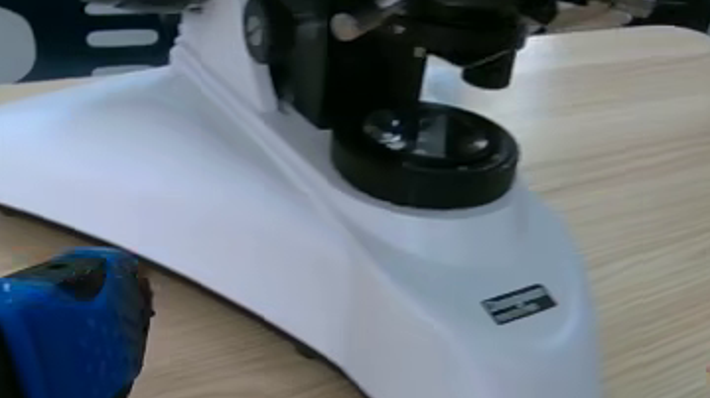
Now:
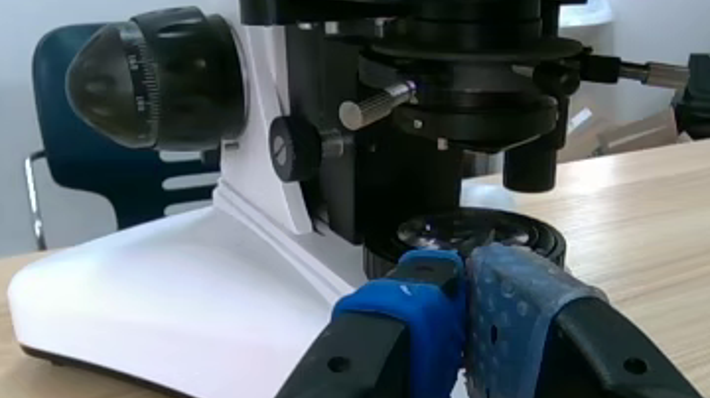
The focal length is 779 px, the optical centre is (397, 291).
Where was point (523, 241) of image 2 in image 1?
[482, 146]
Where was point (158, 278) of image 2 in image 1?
[121, 142]
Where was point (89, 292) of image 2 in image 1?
[48, 149]
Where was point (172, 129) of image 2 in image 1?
out of view
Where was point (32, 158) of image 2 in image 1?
out of view
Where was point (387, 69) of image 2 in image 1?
out of view
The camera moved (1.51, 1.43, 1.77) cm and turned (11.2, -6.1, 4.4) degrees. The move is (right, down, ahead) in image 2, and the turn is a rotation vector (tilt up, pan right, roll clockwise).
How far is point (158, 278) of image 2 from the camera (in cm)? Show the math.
Match in image 1: (121, 142)
Lens distortion: small
Without the rotation = (121, 142) rotated by (-11.2, 6.1, -4.4) degrees = (210, 316)
Parallax in x = 210 − 158 = 52 px
Pixels from centre = 210 − 397 = -187 px
Depth = (focal length × move right − pixels from centre × move ahead) ÷ parallax = (779 × 1.51 − (-187) × 1.77) ÷ 52 = (1176.29 − (-330.99)) ÷ 52 = 1507.28 ÷ 52 = 29.0 cm
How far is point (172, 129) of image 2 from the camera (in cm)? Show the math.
Match in image 1: out of view, so can't triangulate
Estimated depth ≈ 28.9 cm
